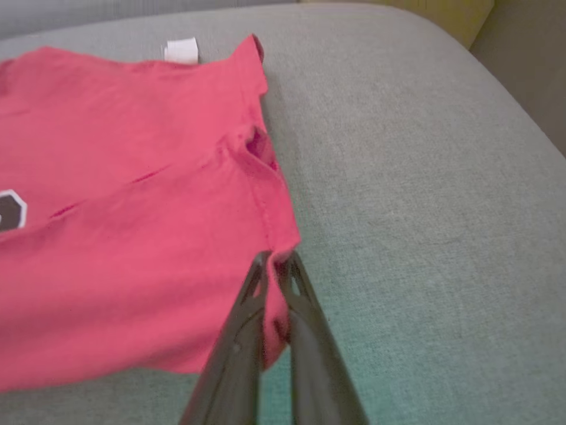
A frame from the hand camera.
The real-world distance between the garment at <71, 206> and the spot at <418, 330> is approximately 19.0 cm.
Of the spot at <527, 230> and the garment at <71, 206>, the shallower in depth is the garment at <71, 206>.
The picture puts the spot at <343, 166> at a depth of 19.2 cm.
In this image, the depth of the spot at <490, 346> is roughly 14.0 cm.
